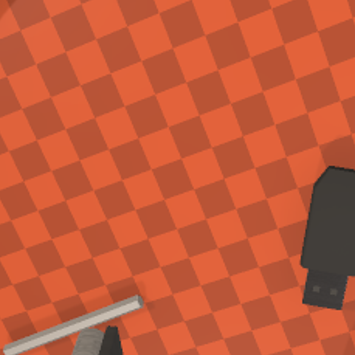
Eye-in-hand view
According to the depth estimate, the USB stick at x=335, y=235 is 16.2 cm from the camera.
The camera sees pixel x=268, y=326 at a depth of 18.1 cm.
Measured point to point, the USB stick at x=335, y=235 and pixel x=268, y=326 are 4.0 cm apart.
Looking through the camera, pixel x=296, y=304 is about 17.8 cm away.
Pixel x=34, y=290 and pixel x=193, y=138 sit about 7.4 cm from each other.
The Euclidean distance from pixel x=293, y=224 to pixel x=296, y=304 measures 2.6 cm.
